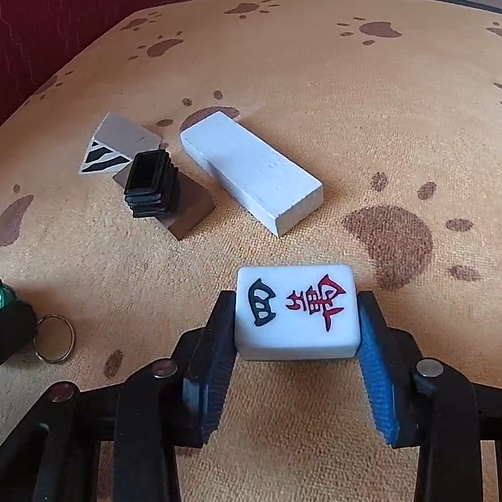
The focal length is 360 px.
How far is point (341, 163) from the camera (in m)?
0.193
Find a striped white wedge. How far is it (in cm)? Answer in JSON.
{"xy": [111, 146], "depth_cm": 19.2}
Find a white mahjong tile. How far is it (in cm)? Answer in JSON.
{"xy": [298, 313], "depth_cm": 10.8}
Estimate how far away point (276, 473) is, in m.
0.100
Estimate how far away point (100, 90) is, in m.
0.287
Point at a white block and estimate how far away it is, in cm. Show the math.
Pixel: (250, 170)
Edges: (229, 192), (271, 146)
Span in pixels = sqrt((271 - 229)**2 + (192 - 146)**2) = 62 px
Physical span ~ 3.2 cm
Distance from the camera = focal length * physical span / span in pixels = 360 * 3.2 / 62 = 18.6 cm
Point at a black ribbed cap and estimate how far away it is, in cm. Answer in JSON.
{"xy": [150, 185], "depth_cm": 14.5}
